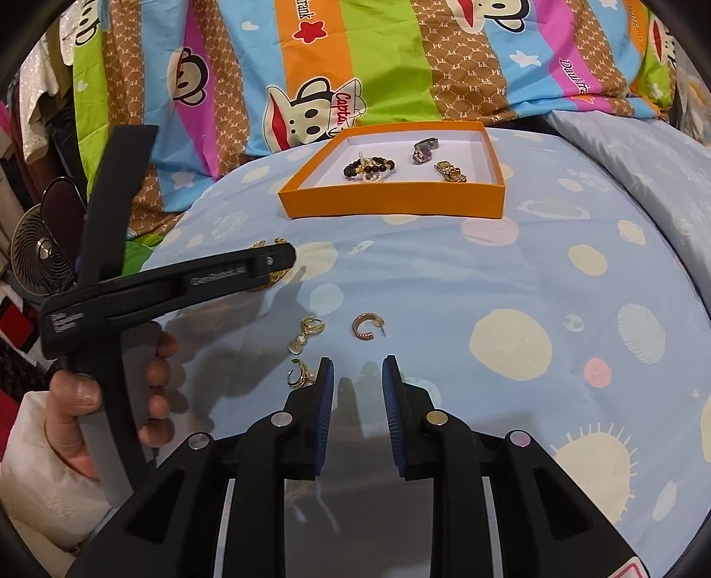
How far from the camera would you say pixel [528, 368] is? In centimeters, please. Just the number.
12.2

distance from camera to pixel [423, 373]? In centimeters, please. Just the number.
13.8

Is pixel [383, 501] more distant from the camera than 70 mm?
Yes.

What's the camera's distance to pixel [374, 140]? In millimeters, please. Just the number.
367

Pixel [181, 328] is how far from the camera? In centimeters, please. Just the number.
21.0

